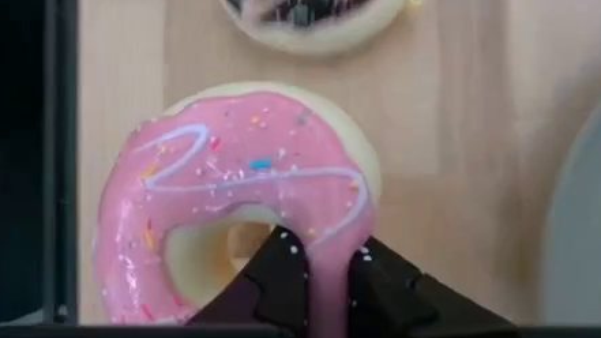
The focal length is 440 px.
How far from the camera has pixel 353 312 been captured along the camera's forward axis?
0.258 ft

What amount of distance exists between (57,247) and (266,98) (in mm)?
148

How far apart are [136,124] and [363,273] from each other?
0.146m

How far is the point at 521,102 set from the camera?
0.158 m

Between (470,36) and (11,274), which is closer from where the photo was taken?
(470,36)

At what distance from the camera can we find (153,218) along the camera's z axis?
0.098 metres

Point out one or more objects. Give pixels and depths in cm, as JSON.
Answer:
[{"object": "pink donut", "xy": [205, 171], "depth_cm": 9.7}]

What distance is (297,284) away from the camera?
0.230 feet

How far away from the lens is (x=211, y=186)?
96 millimetres

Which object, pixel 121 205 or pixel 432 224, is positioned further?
pixel 432 224

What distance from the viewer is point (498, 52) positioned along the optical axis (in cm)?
16.0

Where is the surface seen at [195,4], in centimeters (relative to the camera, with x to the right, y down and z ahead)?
(-4.5, -7.1, 18.6)

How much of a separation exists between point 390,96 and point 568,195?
0.067 meters

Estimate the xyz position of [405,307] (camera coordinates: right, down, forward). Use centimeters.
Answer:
(1.5, 1.9, 6.3)

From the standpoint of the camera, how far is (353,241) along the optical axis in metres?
0.087

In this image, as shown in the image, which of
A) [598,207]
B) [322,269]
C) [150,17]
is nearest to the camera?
[322,269]

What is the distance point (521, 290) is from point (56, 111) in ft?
0.672

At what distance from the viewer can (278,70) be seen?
17.7cm
